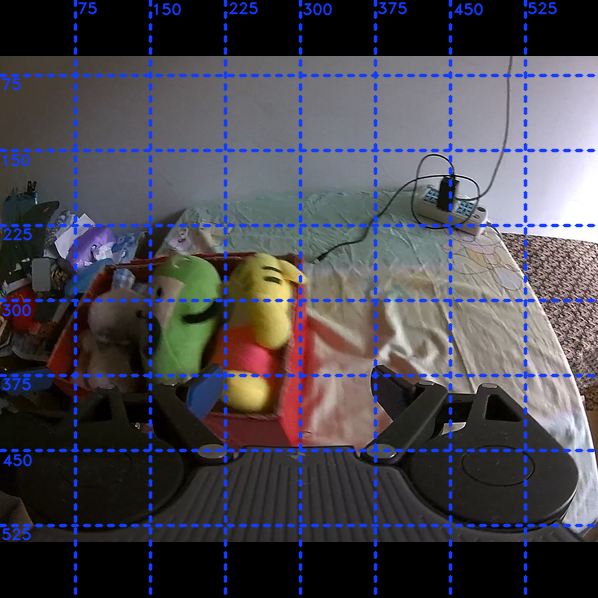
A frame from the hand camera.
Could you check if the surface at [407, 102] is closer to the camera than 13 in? No.
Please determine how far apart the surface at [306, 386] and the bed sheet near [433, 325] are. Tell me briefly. Straight line: 8.1 in.
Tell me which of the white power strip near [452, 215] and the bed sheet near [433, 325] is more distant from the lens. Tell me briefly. Farther: the white power strip
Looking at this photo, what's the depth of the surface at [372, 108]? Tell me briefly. About 20.3 in from the camera.
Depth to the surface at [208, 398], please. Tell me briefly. Estimated at 4.3 in.
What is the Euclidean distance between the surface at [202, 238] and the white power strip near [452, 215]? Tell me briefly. roughly 20.8 in
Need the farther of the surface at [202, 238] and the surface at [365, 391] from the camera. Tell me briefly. The surface at [202, 238] lies farther out.
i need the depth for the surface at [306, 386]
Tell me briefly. 13.4 in.
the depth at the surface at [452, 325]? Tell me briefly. The surface at [452, 325] sits about 15.0 in away.
